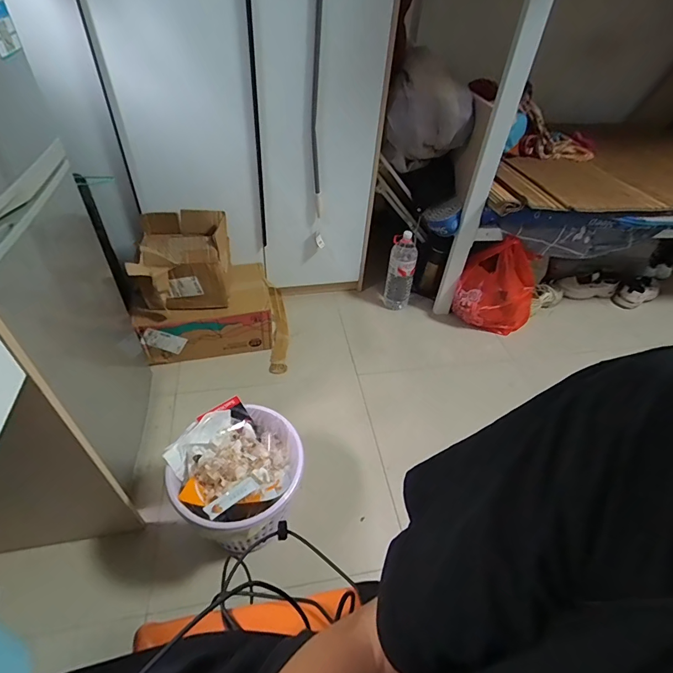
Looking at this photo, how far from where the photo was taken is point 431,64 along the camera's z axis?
3.789ft

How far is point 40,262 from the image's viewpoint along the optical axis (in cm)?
98.3

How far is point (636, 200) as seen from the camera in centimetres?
168.0

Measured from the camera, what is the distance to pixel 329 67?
1.15 metres

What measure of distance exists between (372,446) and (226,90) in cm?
109.8

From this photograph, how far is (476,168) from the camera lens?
1.23 metres

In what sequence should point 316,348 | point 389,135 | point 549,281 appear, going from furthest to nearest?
1. point 549,281
2. point 316,348
3. point 389,135

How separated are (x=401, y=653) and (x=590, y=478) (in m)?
0.18

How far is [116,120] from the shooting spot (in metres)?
1.08

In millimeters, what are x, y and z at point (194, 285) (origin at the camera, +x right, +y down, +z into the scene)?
(-441, -158, 1222)

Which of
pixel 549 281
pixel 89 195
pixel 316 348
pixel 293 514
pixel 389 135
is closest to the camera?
pixel 293 514

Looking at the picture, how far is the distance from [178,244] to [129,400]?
479 mm

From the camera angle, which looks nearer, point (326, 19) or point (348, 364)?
point (326, 19)

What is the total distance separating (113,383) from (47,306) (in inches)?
10.30

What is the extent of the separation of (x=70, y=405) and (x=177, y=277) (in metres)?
0.45

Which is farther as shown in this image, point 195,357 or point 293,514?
point 195,357

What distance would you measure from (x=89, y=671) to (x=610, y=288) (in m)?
2.29

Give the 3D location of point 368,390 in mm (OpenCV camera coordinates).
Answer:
(111, 185, 1356)

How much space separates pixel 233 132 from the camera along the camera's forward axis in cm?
116.7

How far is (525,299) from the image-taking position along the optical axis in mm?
1625

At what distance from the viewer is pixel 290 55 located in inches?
41.31

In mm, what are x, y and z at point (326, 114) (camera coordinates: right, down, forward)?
(-32, -699, 1238)
